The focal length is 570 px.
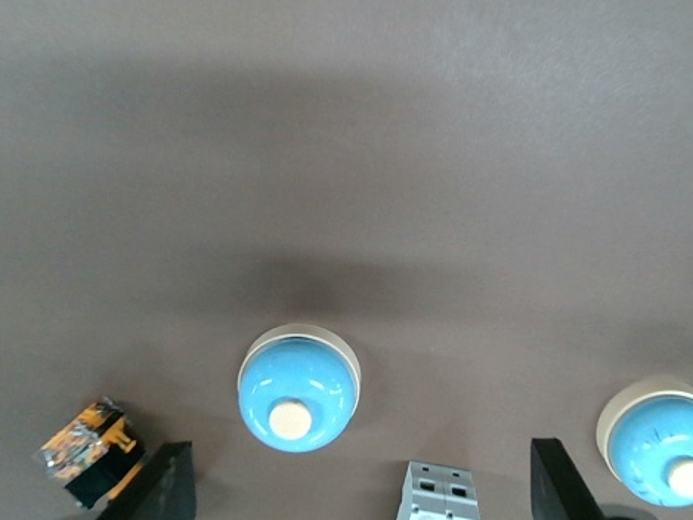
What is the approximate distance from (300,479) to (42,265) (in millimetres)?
181

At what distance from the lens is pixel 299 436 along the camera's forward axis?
276mm

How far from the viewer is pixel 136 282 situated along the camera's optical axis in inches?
12.07

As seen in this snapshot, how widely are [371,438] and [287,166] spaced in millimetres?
157

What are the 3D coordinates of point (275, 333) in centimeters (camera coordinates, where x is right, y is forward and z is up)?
(-3.6, 30.4, -3.8)

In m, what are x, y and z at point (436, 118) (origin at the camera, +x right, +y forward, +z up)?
(0.043, 0.267, 0.067)

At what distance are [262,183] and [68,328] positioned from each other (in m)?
0.133

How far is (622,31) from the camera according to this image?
247mm

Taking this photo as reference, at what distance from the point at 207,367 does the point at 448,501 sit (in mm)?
146

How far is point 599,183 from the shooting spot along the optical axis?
268 millimetres

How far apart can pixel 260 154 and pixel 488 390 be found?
0.172 m

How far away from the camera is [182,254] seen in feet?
0.982

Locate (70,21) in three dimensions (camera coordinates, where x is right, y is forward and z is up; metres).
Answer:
(-0.127, 0.270, 0.110)

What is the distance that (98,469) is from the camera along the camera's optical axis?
30.8 centimetres

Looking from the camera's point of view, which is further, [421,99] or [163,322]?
[163,322]

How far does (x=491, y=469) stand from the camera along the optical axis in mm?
322

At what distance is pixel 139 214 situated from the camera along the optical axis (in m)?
0.295

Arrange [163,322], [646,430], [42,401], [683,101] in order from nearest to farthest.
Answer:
[683,101], [646,430], [163,322], [42,401]

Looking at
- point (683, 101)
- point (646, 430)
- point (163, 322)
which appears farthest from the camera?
point (163, 322)

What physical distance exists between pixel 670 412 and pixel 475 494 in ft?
0.387

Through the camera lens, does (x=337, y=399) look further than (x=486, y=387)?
No

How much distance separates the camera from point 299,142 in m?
0.277

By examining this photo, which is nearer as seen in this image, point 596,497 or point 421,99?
point 421,99
